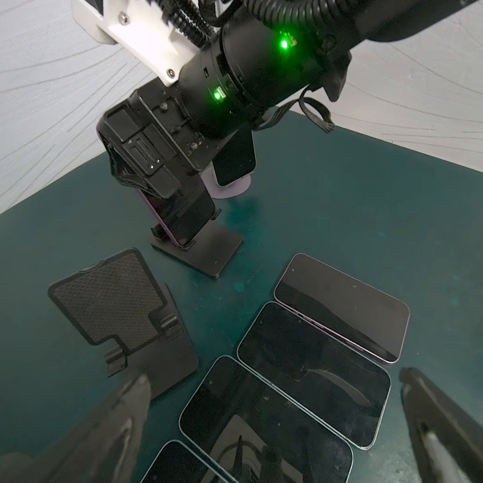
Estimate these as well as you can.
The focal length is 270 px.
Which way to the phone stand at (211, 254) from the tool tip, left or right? left
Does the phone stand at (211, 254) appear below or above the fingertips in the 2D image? above
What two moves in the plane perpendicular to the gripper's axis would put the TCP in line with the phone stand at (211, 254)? 0.079 m left, then 0.098 m down
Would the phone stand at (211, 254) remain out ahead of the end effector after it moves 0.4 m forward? no
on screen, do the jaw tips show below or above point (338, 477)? above
